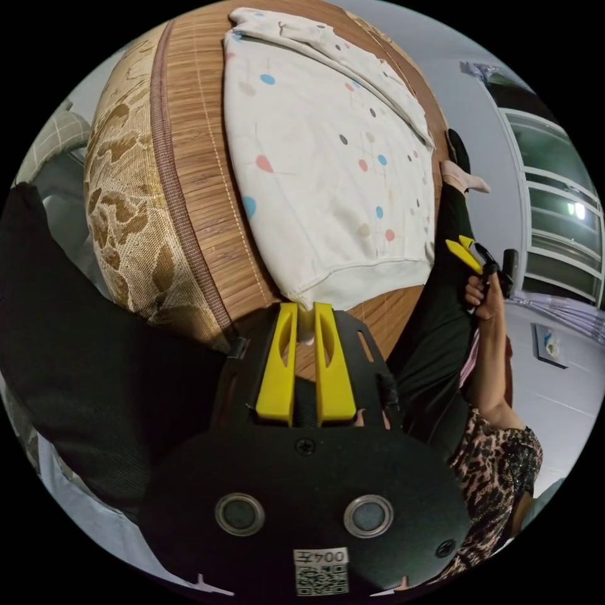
[request] Give me the range from the camera to point (x=263, y=299). Answer in a sentence.
[reply] In this image, the depth of point (x=263, y=299) is roughly 21.9 cm.
[request] How far from the camera would you say point (x=359, y=310) is? Answer in a sentence.
[reply] The range from the camera to point (x=359, y=310) is 35.4 cm.
[request] What distance separates point (x=220, y=284) from the camera? Answer in a sentence.
[reply] Looking through the camera, point (x=220, y=284) is about 18.3 cm away.
